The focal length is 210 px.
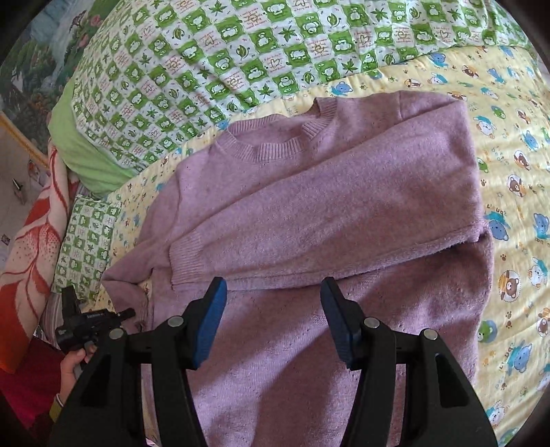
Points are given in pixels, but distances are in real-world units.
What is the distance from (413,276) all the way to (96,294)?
75.5cm

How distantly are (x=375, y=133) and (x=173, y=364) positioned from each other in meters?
0.27

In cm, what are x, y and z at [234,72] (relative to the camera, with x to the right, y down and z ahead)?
(-6.6, -27.0, 29.5)

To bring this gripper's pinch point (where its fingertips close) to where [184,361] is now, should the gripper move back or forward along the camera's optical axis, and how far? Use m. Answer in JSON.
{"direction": "back", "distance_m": 0.068}

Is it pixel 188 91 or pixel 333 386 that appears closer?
pixel 333 386

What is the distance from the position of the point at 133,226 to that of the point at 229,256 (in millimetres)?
340

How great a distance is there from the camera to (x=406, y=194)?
0.580 feet

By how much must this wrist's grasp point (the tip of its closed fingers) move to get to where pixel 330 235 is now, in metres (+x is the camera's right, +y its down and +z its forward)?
(0.060, -0.027, 0.088)

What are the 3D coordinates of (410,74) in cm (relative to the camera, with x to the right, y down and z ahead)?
(21.9, -24.0, 21.5)

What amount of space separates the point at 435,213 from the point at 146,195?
0.55 metres

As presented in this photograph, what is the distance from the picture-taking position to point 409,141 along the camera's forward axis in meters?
0.17

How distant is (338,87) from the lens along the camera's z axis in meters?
0.28

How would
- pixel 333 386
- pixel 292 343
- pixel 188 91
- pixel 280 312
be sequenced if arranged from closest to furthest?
1. pixel 333 386
2. pixel 292 343
3. pixel 280 312
4. pixel 188 91

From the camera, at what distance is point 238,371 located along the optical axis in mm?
190

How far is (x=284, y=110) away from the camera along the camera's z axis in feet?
1.05

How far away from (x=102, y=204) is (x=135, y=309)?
43.8cm

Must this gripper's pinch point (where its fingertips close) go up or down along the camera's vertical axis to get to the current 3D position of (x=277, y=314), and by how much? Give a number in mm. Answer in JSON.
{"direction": "down", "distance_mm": 56}

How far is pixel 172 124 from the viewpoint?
1.296ft

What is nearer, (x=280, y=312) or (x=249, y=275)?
(x=280, y=312)

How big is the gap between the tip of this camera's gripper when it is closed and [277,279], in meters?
0.11

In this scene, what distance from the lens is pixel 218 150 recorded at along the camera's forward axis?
0.34 meters

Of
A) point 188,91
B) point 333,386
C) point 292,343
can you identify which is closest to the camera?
point 333,386

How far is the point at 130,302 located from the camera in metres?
0.32

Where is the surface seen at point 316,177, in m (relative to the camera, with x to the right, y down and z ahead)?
(0.050, -0.056, 0.234)

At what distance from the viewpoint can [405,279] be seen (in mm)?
153

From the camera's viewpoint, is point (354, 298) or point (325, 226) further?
point (325, 226)

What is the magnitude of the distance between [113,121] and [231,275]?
1.469 ft
